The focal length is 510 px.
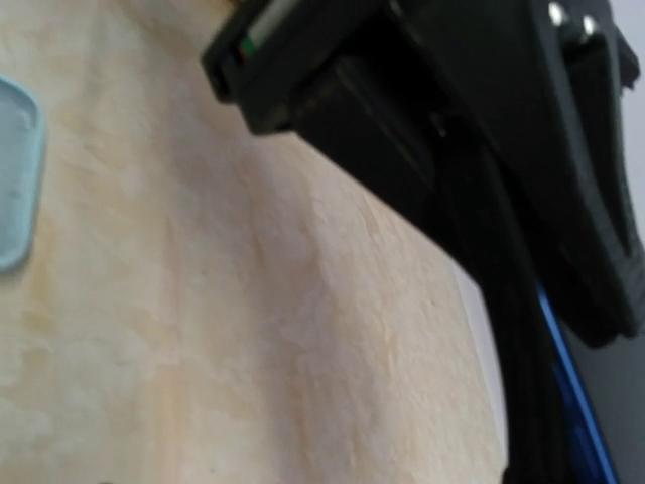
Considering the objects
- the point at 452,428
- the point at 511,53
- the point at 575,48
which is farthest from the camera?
the point at 452,428

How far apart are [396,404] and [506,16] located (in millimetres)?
309

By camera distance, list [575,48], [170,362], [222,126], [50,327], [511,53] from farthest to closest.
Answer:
[222,126], [170,362], [50,327], [575,48], [511,53]

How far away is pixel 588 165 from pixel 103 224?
0.18 meters

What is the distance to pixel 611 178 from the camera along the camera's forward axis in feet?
0.31

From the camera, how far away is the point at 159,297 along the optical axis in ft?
0.69

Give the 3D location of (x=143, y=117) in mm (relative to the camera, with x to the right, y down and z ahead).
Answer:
(-88, -63, 248)

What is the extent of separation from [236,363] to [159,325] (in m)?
0.04

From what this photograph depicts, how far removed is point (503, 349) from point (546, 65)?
4.8cm

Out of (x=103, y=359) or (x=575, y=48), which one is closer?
(x=575, y=48)

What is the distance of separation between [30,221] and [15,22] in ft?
0.32

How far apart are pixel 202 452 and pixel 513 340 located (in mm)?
153

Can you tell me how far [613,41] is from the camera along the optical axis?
10.2cm

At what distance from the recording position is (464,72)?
80 millimetres

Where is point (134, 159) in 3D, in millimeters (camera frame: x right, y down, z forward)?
(-85, -39, 231)

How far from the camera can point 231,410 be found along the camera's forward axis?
0.22m

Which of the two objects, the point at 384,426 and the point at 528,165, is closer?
the point at 528,165

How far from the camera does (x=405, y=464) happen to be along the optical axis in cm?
32.0

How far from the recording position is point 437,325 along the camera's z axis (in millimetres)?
466

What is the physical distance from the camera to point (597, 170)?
9.8cm

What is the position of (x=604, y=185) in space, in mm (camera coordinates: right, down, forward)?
(58, -12, 96)

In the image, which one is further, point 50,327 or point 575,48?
point 50,327

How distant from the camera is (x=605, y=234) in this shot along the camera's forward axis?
8.5 centimetres
